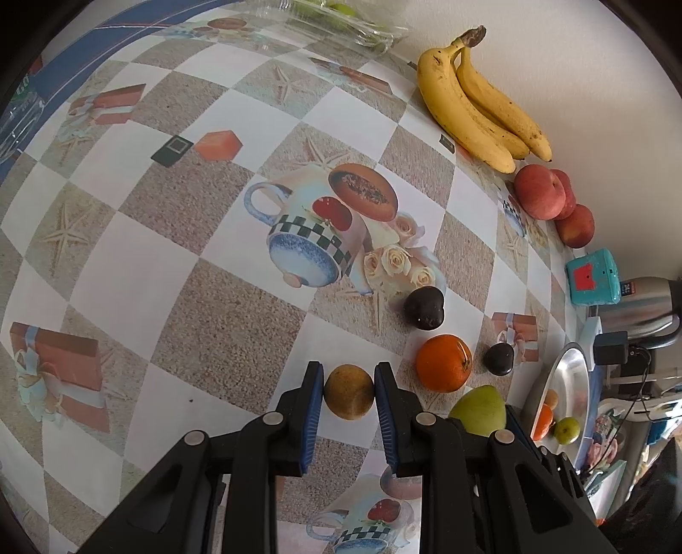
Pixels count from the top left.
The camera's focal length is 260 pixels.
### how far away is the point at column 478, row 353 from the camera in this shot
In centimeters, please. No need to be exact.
roughly 19 centimeters

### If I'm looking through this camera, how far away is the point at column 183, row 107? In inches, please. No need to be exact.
roughly 5 inches

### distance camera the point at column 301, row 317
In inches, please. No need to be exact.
roughly 5 inches

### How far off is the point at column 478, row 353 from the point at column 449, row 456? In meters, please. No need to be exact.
roughly 0.15 meters

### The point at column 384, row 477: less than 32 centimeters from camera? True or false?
true

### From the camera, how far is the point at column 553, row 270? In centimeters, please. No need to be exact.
roughly 28 centimeters

